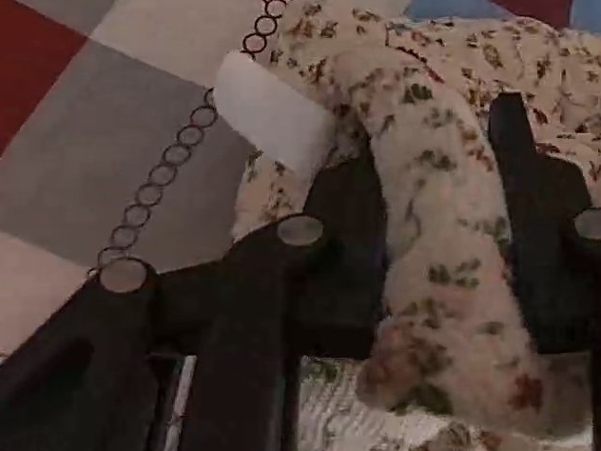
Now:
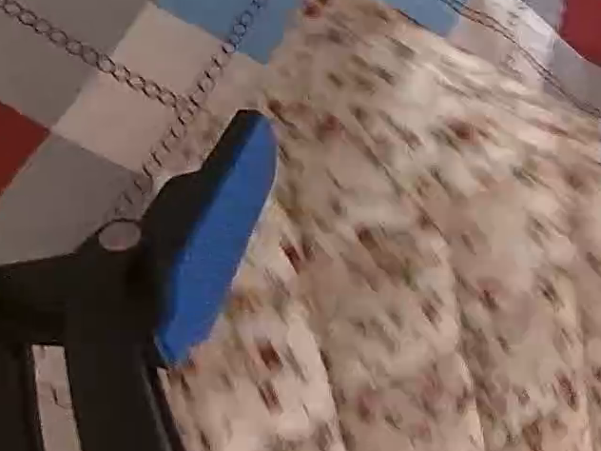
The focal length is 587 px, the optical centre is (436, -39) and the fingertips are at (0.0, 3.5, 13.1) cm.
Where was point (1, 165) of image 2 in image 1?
[23, 90]
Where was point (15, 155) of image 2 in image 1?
[42, 75]
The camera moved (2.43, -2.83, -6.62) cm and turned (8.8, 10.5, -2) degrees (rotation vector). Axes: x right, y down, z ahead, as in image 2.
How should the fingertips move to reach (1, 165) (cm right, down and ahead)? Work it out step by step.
In image 1: (23, 90)
Lens distortion: too large to triangulate
Estimated depth: about 17.3 cm
Right of the camera: about -17.1 cm
Down from the camera: about 8.0 cm
Offset = (right, down, depth) - fingertips = (-17.1, 8.0, 17.3) - (0.0, 3.5, 13.1) = (-17.1, 4.5, 4.2) cm
Between the fingers? no
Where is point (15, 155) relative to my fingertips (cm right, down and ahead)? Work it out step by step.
In image 1: (42, 75)
Lens distortion: too large to triangulate
Estimated depth: about 17.9 cm
Right of the camera: about -16.7 cm
Down from the camera: about 7.7 cm
Offset = (right, down, depth) - fingertips = (-16.7, 7.7, 17.9) - (0.0, 3.5, 13.1) = (-16.7, 4.2, 4.8) cm
Between the fingers? no
